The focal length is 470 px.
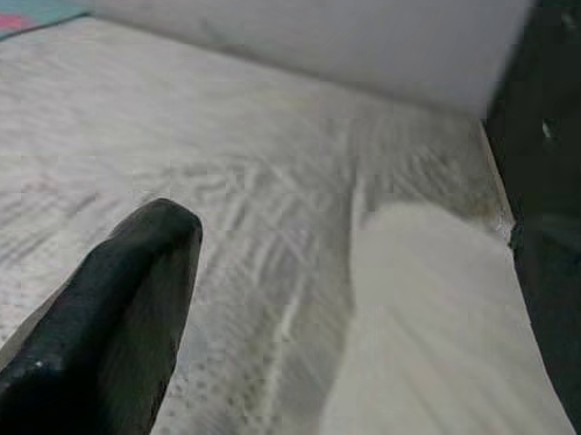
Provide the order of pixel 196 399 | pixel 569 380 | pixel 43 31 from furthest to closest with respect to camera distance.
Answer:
pixel 43 31 → pixel 196 399 → pixel 569 380

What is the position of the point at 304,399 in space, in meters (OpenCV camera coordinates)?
(0.016, 0.201, 0.532)

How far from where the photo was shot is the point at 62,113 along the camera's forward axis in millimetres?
935

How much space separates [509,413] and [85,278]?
0.388m

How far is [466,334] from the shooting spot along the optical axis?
0.439m

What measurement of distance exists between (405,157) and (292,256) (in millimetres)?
448

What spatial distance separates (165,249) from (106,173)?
0.777 meters

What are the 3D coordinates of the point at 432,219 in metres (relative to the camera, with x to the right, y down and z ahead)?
(0.193, 0.003, 0.637)

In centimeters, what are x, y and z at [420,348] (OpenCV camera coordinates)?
(12.1, 12.1, 43.6)

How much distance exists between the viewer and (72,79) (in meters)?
1.060

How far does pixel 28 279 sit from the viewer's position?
59.6 centimetres

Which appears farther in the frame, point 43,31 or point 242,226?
point 43,31

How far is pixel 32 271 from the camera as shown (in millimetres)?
607

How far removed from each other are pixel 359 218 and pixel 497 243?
297 mm

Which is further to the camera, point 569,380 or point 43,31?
point 43,31

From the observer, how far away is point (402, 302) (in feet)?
1.641

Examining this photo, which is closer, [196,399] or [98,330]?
[98,330]

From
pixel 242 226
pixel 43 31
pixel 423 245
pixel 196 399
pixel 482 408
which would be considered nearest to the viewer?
pixel 482 408

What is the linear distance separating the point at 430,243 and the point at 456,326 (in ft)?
0.506

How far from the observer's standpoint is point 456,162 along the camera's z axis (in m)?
1.057

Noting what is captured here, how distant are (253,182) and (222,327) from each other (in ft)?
1.095

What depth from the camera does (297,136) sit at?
3.369ft

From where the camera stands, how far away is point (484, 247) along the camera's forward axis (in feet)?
1.830
